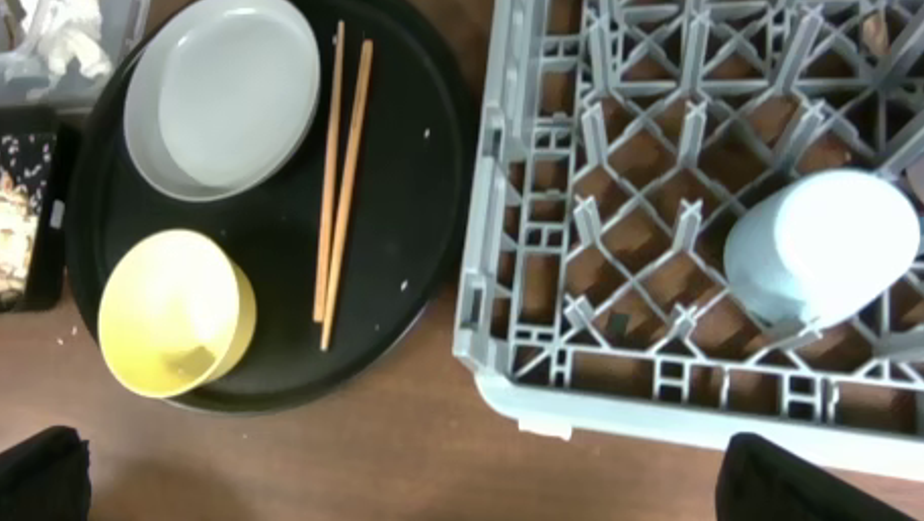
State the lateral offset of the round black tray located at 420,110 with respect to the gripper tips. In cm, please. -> 1.3 cm to the right
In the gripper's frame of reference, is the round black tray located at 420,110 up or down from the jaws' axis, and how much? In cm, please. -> 5.7 cm down
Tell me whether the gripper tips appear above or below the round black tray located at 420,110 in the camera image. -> below
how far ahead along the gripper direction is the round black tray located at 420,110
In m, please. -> 0.415 m
